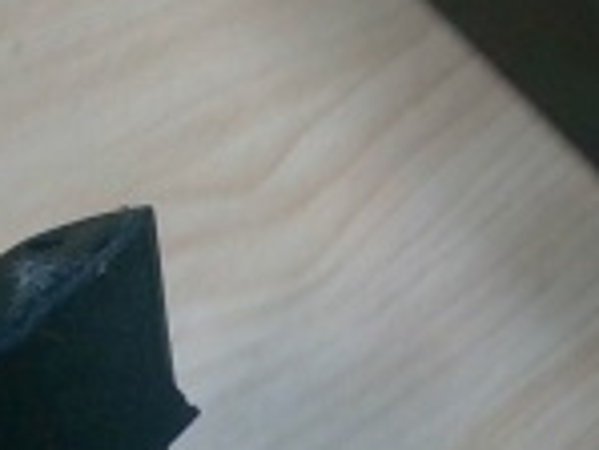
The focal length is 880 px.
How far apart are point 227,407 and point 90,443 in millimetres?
94

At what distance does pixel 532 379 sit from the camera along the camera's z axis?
164 millimetres

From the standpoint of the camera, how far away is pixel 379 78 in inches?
8.26

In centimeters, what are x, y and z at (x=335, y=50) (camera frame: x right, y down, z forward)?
(1.0, -4.3, 21.7)

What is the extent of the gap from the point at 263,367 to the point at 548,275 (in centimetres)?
6.0

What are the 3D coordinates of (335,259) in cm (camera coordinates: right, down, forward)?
(0.8, 0.7, 18.6)

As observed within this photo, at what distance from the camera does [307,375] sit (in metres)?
0.17

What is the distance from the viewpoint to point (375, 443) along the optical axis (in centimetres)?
16.4

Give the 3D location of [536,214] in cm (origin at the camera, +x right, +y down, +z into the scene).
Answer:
(5.1, -0.2, 18.2)

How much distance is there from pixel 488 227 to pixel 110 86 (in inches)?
3.83

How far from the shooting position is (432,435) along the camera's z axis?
162 mm

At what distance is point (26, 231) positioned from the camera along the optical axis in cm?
20.3

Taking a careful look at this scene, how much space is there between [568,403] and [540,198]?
0.05 m

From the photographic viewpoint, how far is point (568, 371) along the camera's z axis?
163 millimetres

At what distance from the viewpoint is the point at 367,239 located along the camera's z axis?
18.7 cm

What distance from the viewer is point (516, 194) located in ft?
0.61
